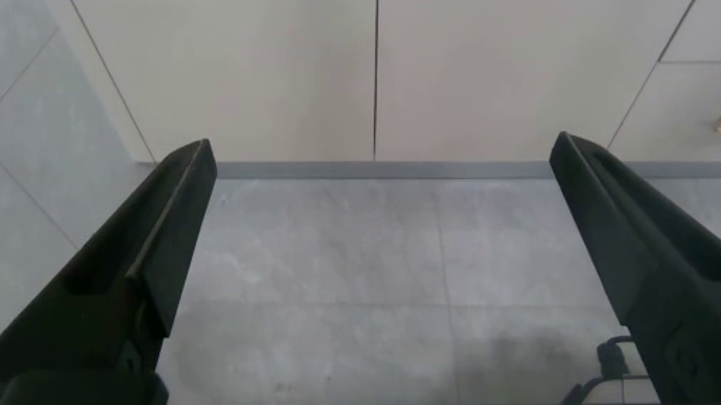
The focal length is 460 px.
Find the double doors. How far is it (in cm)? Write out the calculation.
Location: (254, 27)
Edges: (92, 36), (668, 36)
Span in pixels = 668 - 92 = 576 px
Real span ≈ 84.7 cm
Depth = focal length * real span / span in pixels = 460 * 84.7 / 576 = 67.6 cm
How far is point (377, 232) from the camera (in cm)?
94.6
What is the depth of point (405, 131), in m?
0.828
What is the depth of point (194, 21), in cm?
65.3
